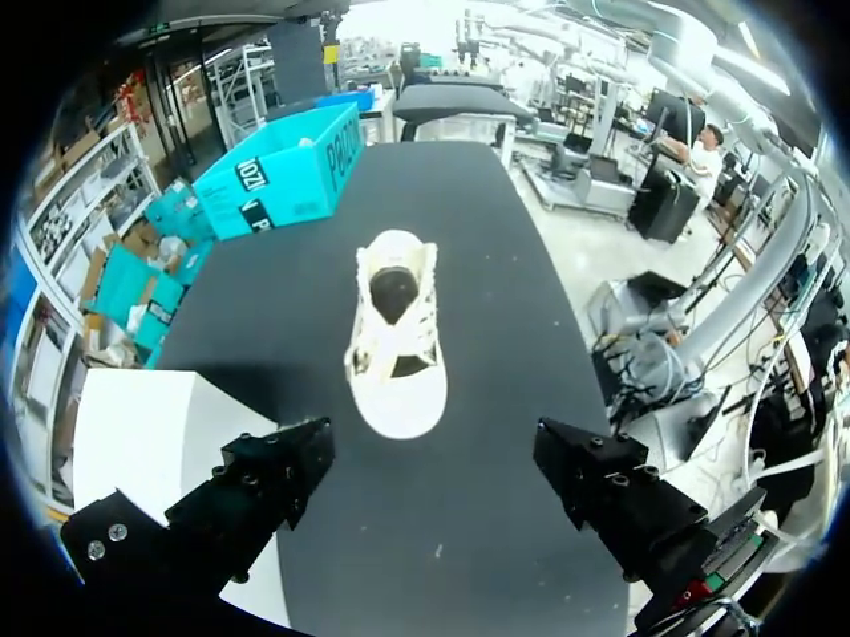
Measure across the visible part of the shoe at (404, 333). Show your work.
True span ~ 8.0 cm
Edge pixels: (352, 338), (436, 331)
Span in pixels = sqrt((436 - 352)**2 + (338 - 331)**2) = 84 px
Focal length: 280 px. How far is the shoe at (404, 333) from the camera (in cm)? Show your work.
Distance = focal length * true span / span in pixels = 280 * 8.0 / 84 = 26.7 cm
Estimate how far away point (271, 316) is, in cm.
34.9
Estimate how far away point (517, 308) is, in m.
0.36
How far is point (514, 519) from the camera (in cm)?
22.2
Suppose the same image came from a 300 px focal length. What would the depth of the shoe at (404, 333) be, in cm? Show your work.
Distance = focal length * true span / span in pixels = 300 * 8.0 / 84 = 28.6 cm
